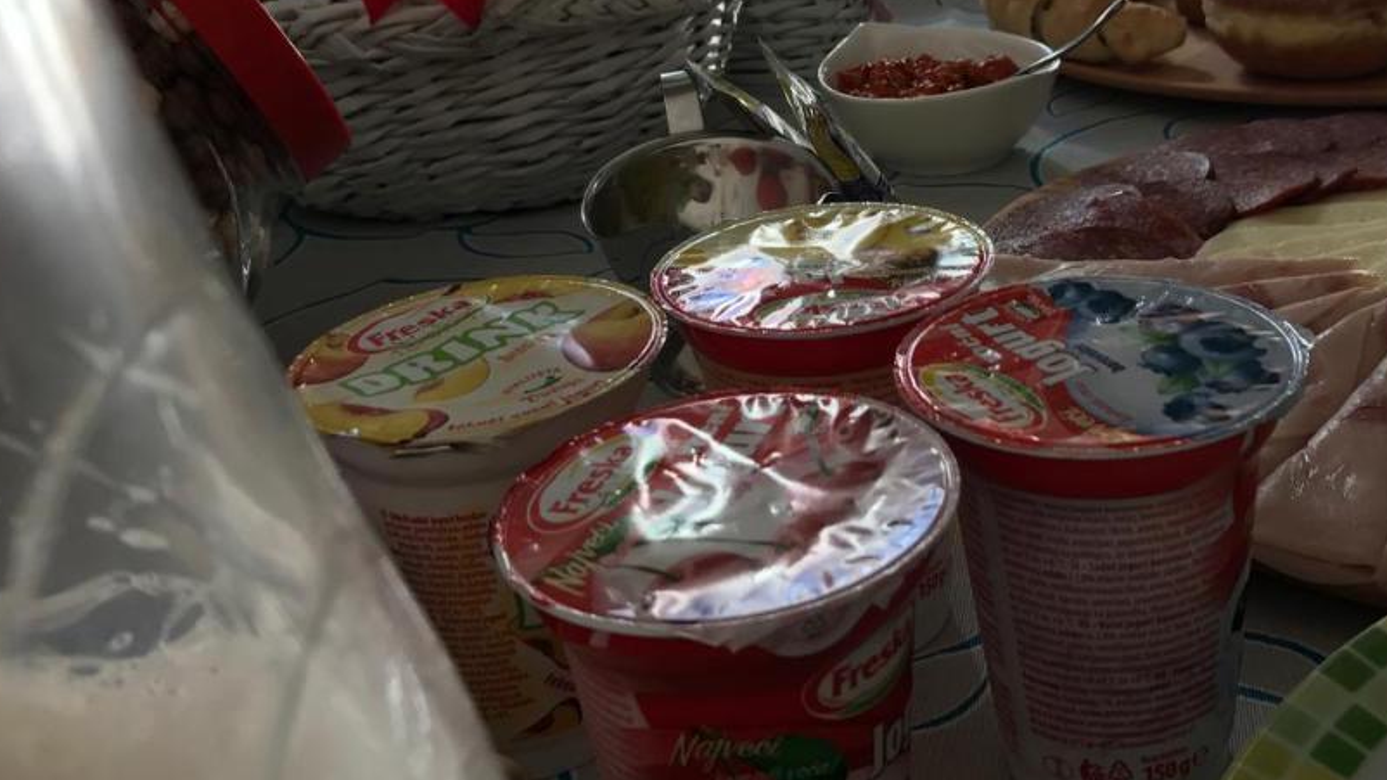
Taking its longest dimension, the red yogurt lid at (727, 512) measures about 70 millimeters.
